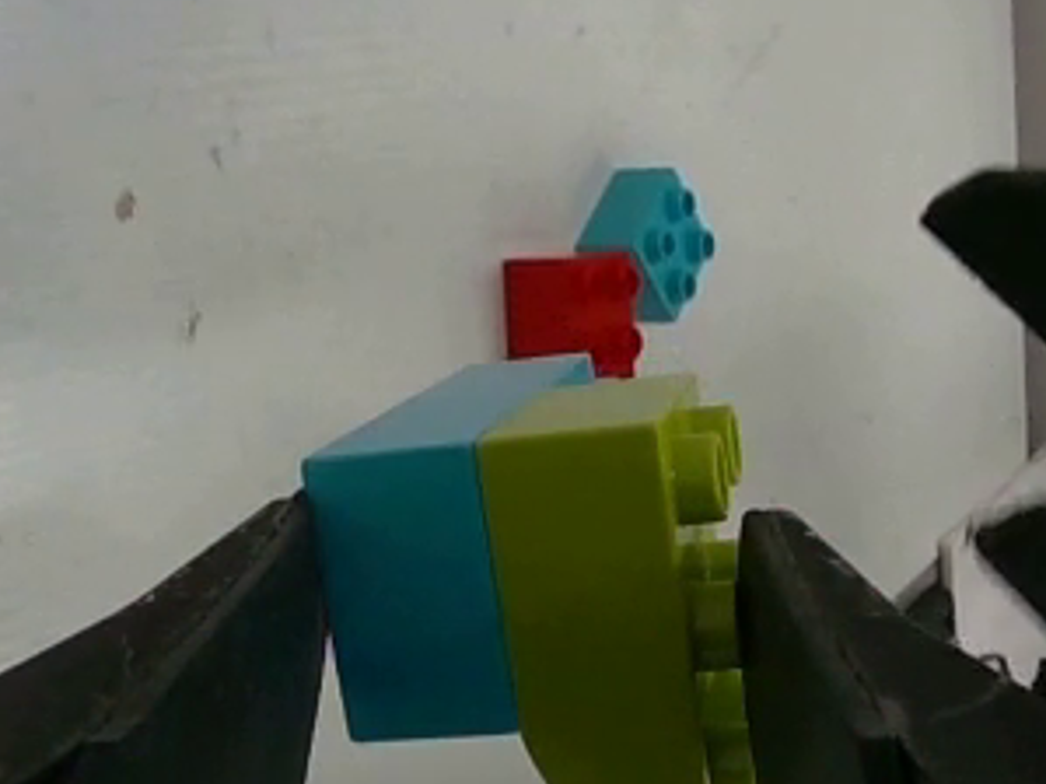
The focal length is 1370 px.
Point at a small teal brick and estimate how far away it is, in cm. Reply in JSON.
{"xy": [645, 215], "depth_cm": 37.3}
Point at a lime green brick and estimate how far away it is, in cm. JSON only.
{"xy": [606, 477], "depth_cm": 13.7}
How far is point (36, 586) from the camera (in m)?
0.239
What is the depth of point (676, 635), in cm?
13.8
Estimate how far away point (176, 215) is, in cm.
26.2
